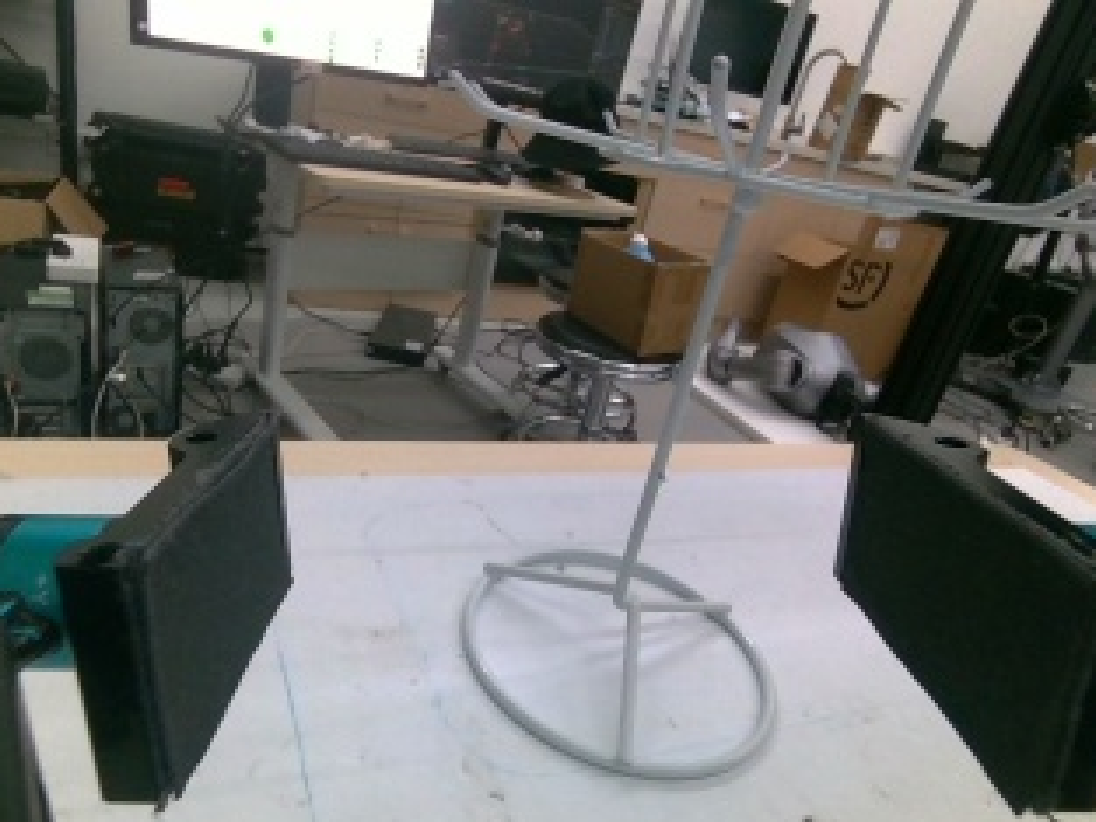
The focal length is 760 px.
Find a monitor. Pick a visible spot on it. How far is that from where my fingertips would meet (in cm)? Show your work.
Where the fingertips would meet: at (555, 470), depth ≈ 11.4 cm
Monitor: at (358, 36), depth ≈ 160.9 cm
Forward = object depth - fingertip depth = 160.9 - 11.4 = 149.5 cm
Right of the fingertips ≈ -29.0 cm
Down from the fingertips ≈ -82.4 cm
Straight-line distance = √(forward² + right² + down²) = √(149.5² + (-29.0)² + (-82.4)²) = 173.2 cm
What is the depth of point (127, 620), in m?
0.063
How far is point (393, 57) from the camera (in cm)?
166.7
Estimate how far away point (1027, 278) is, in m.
3.312
